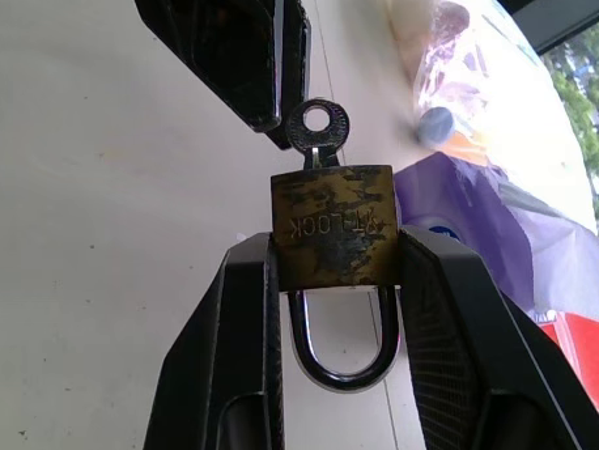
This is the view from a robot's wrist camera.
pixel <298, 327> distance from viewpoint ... 3.9in.
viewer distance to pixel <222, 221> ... 9.6in.
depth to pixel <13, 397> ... 5.9in.
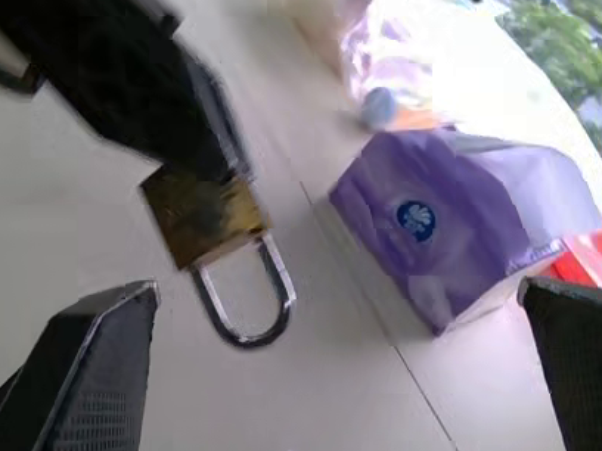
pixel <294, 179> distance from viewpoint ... 15.2in.
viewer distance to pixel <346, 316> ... 12.5in.
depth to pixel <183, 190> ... 6.0in.
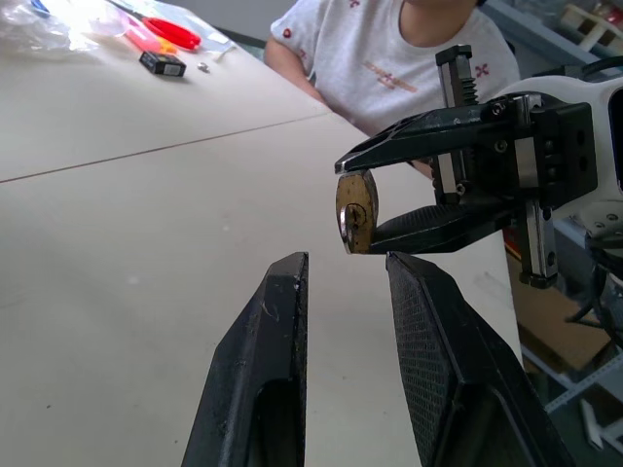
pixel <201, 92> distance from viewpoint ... 17.2in.
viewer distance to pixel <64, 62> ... 13.1in.
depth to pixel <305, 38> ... 31.1in.
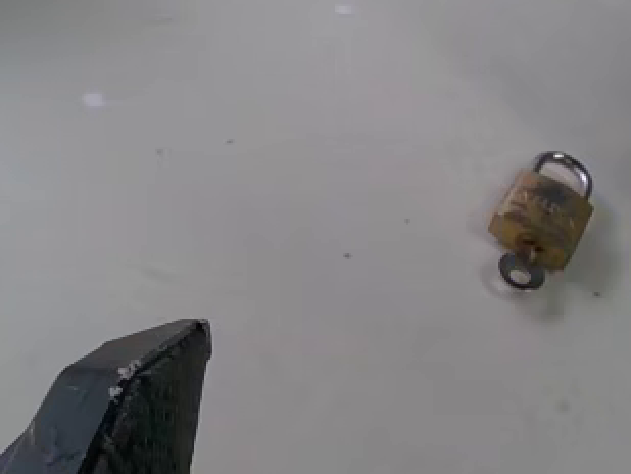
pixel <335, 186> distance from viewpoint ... 7.8in.
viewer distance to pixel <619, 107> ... 9.7in.
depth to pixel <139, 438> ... 2.9in.
